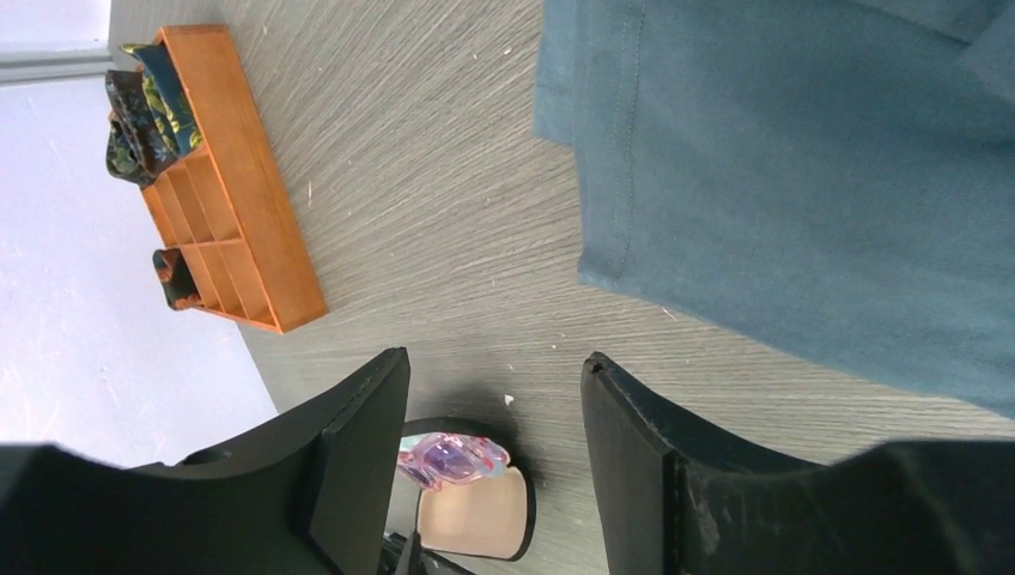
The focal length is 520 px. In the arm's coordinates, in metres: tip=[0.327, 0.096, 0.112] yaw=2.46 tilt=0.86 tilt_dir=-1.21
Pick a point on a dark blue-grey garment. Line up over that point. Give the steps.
Dark blue-grey garment: pixel (788, 128)
Going straight down, the gripper lands at: (662, 261)
Gap right in the image ≈ 0.037 m
Gap up in the image ≈ 0.059 m
Image right, in the arm's axes = (cos(yaw), sin(yaw)) = (cos(2.46), sin(2.46)) = (-0.777, 0.630)
Image up, in the arm's axes = (-sin(yaw), cos(yaw)) = (-0.630, -0.777)
Move = gap right × image right + gap up × image up = 0.037 × (-0.777, 0.630) + 0.059 × (-0.630, -0.777) = (-0.066, -0.023) m
Target = tip + move = (0.327, 0.096) + (-0.066, -0.023) = (0.261, 0.073) m
Length of the move = √((-0.066)² + (-0.023)²) = 0.070 m
Lined up to begin with (within 0.02 m)? 0.070 ≥ 0.02, so no
